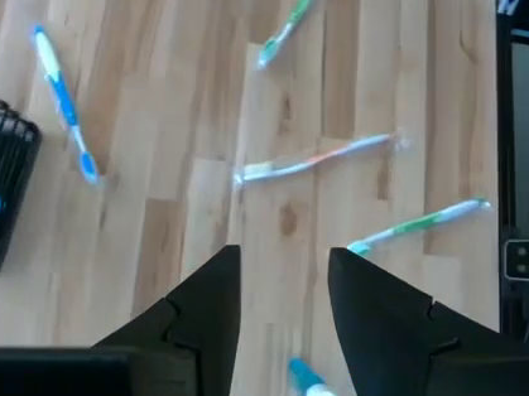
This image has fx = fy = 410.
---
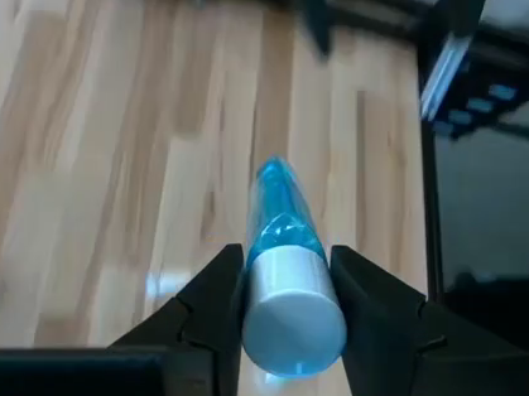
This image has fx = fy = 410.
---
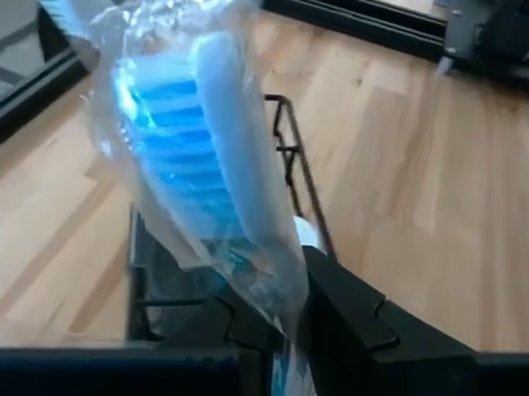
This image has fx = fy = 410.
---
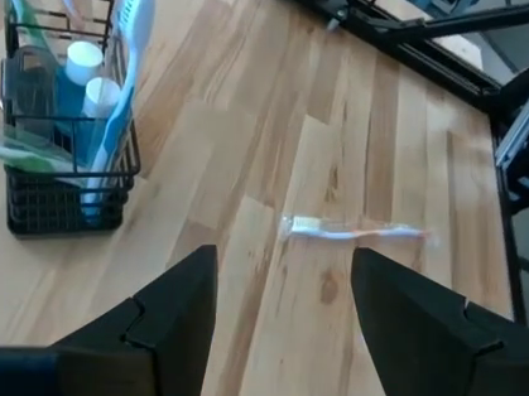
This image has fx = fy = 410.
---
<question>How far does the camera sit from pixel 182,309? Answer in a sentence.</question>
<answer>It's 7.0 cm away.</answer>
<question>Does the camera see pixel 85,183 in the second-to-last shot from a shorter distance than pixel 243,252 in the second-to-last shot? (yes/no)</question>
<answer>no</answer>
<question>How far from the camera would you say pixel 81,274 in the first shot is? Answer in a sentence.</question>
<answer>I'd estimate 39.8 cm.</answer>
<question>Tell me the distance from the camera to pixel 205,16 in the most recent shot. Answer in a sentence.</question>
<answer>The depth is 49.2 cm.</answer>
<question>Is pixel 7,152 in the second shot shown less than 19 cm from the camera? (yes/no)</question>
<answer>no</answer>
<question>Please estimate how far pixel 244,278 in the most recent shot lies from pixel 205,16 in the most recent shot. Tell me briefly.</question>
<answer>About 32.3 cm.</answer>
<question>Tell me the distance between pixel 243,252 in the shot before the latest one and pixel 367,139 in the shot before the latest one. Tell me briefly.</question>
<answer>roughly 30.9 cm</answer>
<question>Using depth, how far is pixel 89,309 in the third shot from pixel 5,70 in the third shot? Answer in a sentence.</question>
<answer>It comes to 179.0 cm.</answer>
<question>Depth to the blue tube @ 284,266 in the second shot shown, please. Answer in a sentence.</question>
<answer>I'd estimate 9.2 cm.</answer>
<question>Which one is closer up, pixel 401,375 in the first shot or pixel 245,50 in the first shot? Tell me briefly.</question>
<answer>Pixel 401,375 in the first shot, I think.</answer>
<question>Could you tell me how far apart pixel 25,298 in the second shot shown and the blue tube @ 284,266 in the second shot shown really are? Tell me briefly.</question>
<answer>Looks like 33.9 cm.</answer>
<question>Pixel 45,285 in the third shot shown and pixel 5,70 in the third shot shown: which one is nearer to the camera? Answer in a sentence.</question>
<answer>Pixel 45,285 in the third shot shown is nearer the lens.</answer>
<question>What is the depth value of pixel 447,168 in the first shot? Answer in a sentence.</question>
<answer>That's 48.6 cm.</answer>
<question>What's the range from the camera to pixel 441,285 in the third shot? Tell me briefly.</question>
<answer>Roughly 27.2 cm.</answer>
